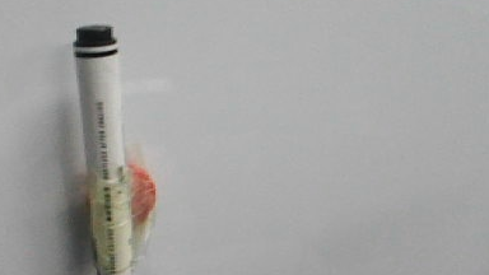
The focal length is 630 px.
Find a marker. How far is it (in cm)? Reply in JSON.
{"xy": [94, 47], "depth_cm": 21.2}
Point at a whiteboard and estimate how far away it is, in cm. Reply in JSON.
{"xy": [361, 107], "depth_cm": 30.1}
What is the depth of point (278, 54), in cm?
27.1
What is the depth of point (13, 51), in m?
0.222
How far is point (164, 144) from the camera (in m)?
0.262
